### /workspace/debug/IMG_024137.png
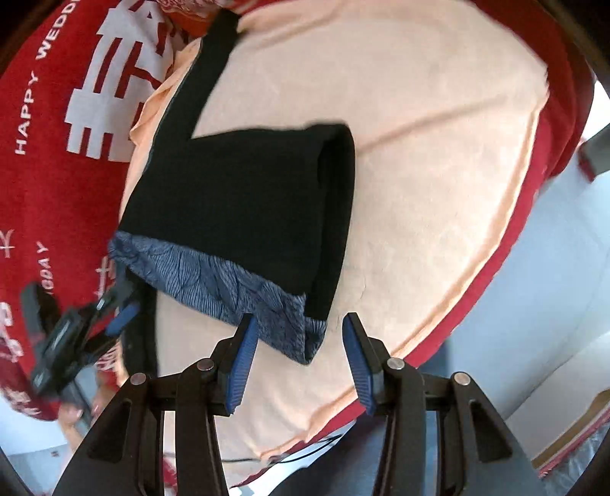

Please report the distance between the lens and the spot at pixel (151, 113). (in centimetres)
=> From where the picture was taken, the spot at pixel (151, 113) is about 28.9 centimetres away.
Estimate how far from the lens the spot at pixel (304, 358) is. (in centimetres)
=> From the look of it, the spot at pixel (304, 358) is 14.8 centimetres from the camera.
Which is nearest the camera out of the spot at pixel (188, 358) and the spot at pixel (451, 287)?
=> Between the spot at pixel (451, 287) and the spot at pixel (188, 358), the nearer to the camera turns out to be the spot at pixel (451, 287).
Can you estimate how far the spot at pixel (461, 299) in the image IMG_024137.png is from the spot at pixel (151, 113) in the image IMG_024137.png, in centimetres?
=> The distance of the spot at pixel (151, 113) in the image IMG_024137.png from the spot at pixel (461, 299) in the image IMG_024137.png is about 47.7 centimetres.
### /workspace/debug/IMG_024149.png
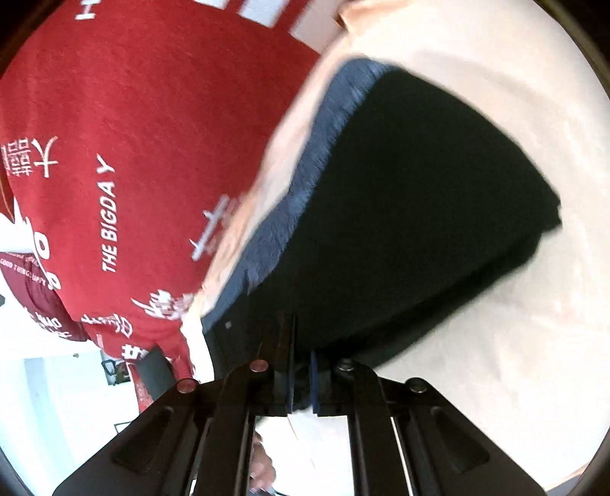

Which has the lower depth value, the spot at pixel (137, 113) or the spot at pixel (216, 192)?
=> Comparing how far the spot at pixel (137, 113) and the spot at pixel (216, 192) are from the camera, the nearer is the spot at pixel (137, 113).
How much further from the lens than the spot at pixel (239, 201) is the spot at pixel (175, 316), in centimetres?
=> Subtracting the depth of the spot at pixel (239, 201) from that of the spot at pixel (175, 316) gives 25.2 centimetres.
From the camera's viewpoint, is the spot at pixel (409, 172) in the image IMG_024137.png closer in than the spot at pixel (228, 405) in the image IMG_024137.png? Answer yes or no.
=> no
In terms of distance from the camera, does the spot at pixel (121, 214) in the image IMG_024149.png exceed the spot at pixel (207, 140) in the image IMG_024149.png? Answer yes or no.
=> yes
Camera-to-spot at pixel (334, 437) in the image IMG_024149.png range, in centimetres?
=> The photo places the spot at pixel (334, 437) in the image IMG_024149.png at a depth of 21.6 centimetres.
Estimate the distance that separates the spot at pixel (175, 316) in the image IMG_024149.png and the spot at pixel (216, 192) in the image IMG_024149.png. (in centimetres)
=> The direct distance between the spot at pixel (175, 316) in the image IMG_024149.png and the spot at pixel (216, 192) in the image IMG_024149.png works out to 46.0 centimetres.
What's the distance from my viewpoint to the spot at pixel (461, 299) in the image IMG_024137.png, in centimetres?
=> The camera's distance to the spot at pixel (461, 299) in the image IMG_024137.png comes out to 10.4 centimetres.
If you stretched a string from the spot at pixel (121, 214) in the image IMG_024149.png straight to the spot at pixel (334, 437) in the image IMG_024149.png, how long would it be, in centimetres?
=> The spot at pixel (334, 437) in the image IMG_024149.png lies at a distance from the spot at pixel (121, 214) in the image IMG_024149.png of about 44.6 centimetres.
